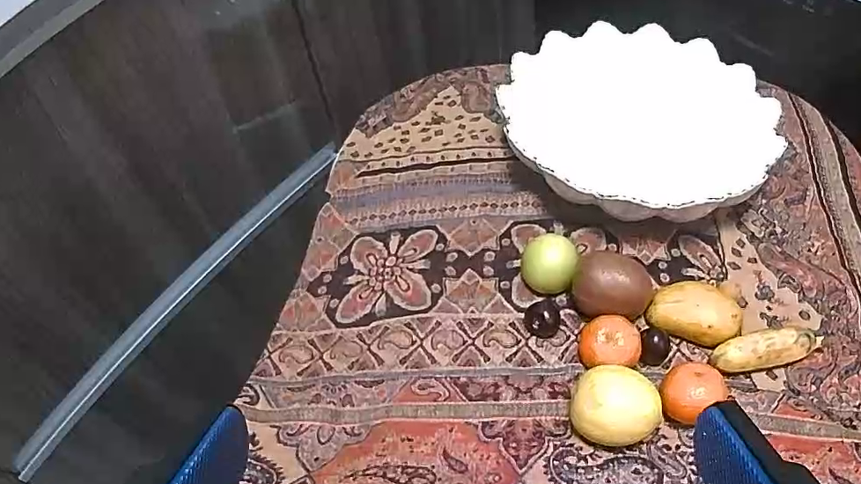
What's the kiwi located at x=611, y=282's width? 6 centimetres.
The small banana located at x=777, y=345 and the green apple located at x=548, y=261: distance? 19 centimetres.
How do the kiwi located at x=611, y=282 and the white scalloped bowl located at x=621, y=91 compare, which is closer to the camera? The kiwi.
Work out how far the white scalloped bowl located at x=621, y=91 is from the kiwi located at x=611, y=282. 28 centimetres.
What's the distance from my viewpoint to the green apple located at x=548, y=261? 42 centimetres.
